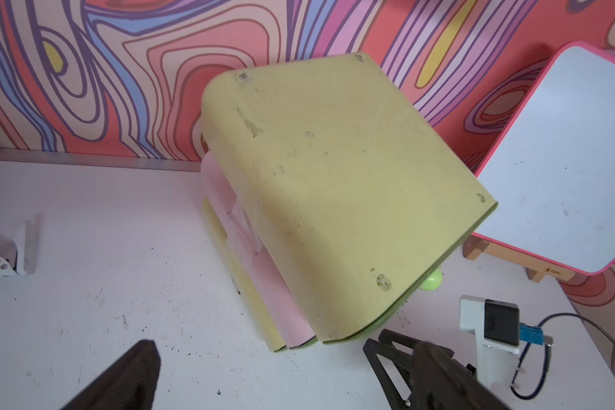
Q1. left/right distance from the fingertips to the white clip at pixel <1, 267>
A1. Left by 30.7 cm.

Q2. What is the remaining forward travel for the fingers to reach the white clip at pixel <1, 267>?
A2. 15.3 cm.

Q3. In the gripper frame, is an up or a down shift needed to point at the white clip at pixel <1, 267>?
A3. Down.

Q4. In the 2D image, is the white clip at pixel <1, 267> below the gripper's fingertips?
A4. No.

